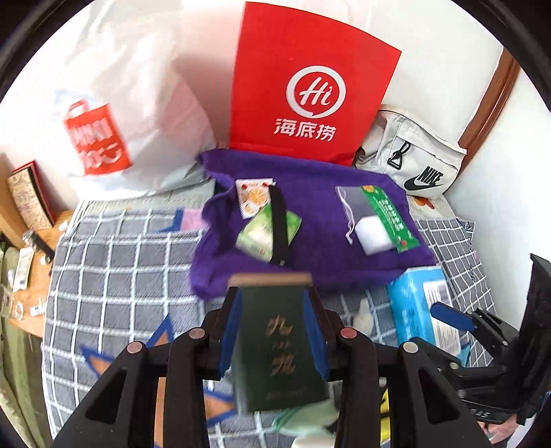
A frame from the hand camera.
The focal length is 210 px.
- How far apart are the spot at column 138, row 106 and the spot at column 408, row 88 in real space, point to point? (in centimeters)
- Close to 53.0 centimeters.
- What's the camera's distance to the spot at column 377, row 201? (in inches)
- I'd say 11.9 inches.
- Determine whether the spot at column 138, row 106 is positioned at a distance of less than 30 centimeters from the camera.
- Yes.
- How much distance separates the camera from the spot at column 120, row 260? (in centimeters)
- Roughly 21.8 centimeters from the viewpoint.
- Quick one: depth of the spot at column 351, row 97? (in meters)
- It's about 0.242 meters away.
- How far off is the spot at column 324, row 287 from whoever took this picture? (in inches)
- It's roughly 8.9 inches from the lens.
